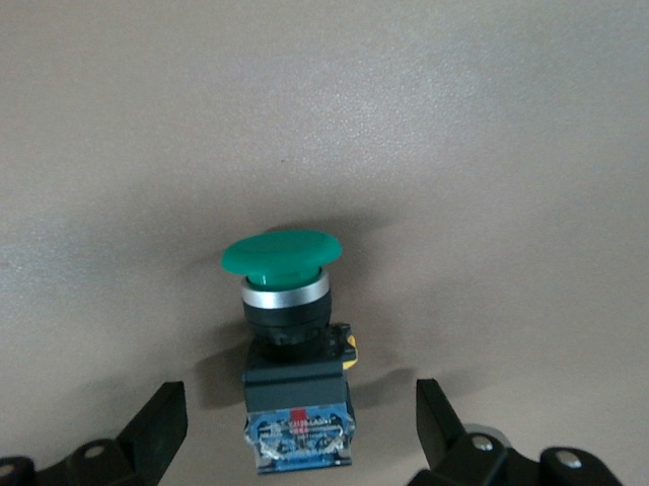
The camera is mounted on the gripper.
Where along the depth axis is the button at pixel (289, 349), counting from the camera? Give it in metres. The range from the camera to the button at pixel (289, 349) is 0.139 metres.
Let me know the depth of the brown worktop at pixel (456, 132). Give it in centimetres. Seen from the camera, the brown worktop at pixel (456, 132) lies at a depth of 14.7 centimetres.
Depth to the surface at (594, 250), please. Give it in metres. The camera is separated from the surface at (594, 250) by 0.158 metres.
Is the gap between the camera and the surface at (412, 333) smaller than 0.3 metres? yes
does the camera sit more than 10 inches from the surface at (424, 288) no
